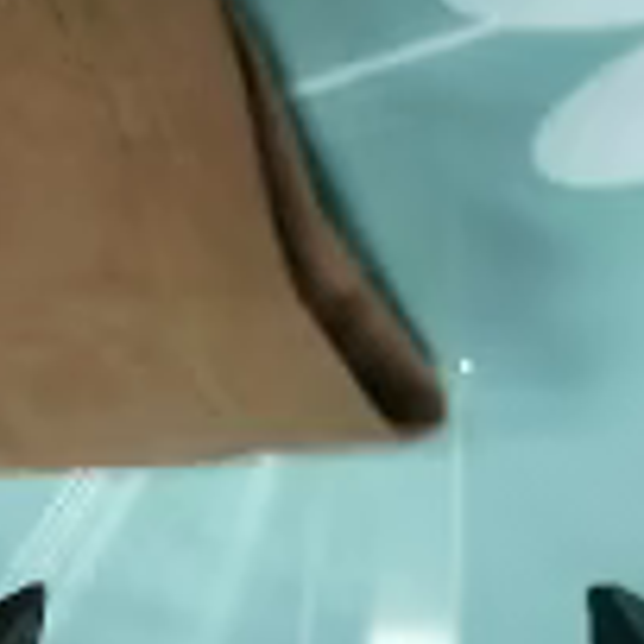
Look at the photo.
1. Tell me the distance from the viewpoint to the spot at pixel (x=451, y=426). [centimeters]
That's 21.3 cm.
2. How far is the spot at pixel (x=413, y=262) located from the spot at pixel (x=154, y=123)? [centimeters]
About 3.9 cm.
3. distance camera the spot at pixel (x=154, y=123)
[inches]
The spot at pixel (x=154, y=123) sits about 7.5 in away.
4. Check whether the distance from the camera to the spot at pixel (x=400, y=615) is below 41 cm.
Yes.
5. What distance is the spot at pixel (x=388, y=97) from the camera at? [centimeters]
About 17.7 cm.
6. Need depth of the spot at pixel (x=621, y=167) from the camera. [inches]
About 6.8 in.
